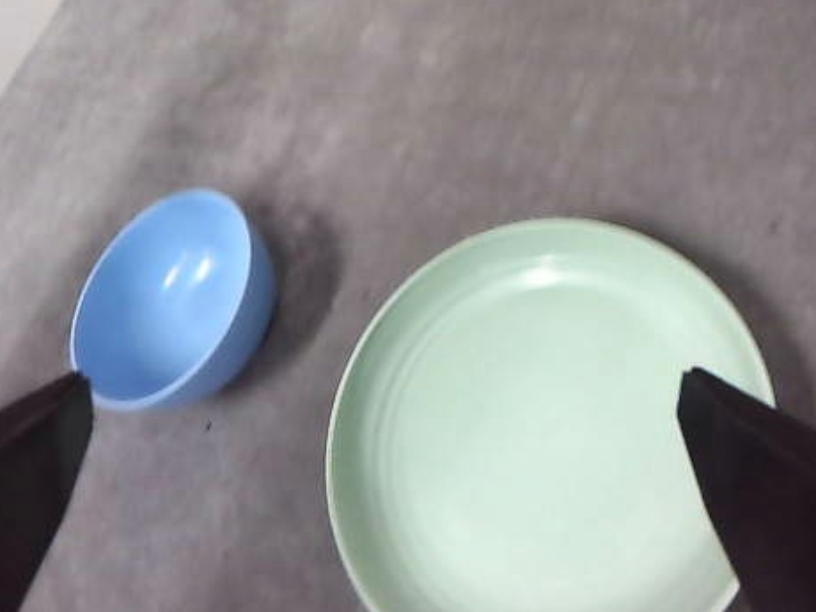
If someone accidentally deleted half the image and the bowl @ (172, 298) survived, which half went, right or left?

Right

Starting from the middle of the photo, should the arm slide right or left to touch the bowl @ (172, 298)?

Left

